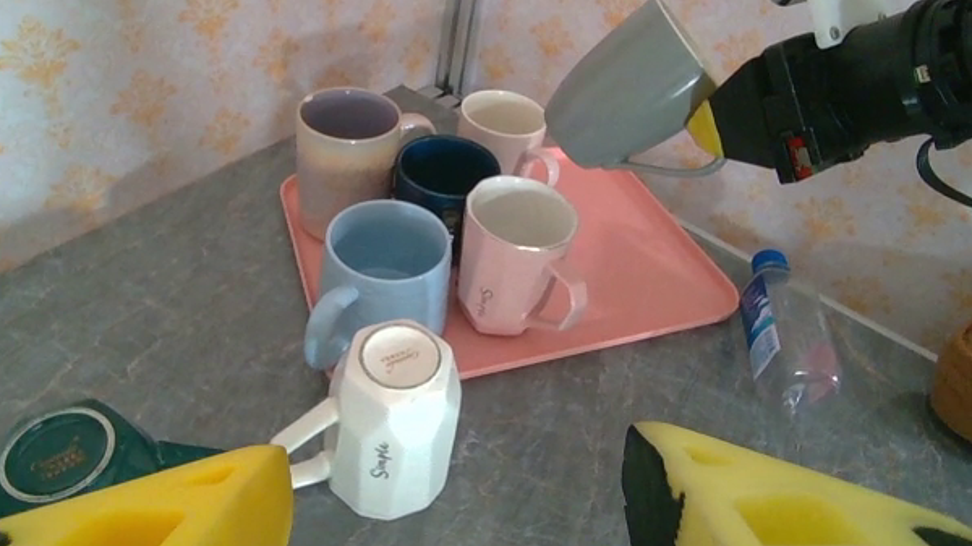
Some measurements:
If this picture were projected onto a screen, which side would the handle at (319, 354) be on for the audience in front: left or right?
(A) left
(B) right
A
If this photo were printed as a transparency, would the handle appear on the right or left when viewed face-up?
(A) right
(B) left
B
Pulled directly away from the camera, would the white mug at (387, 415) lead the way ahead of the light blue mug at (384, 248)?
(A) no
(B) yes
A
Rotating the picture 90 degrees counterclockwise, which would sit farther right, the light blue mug at (384, 248) or the white mug at (387, 415)?
(A) the light blue mug
(B) the white mug
B
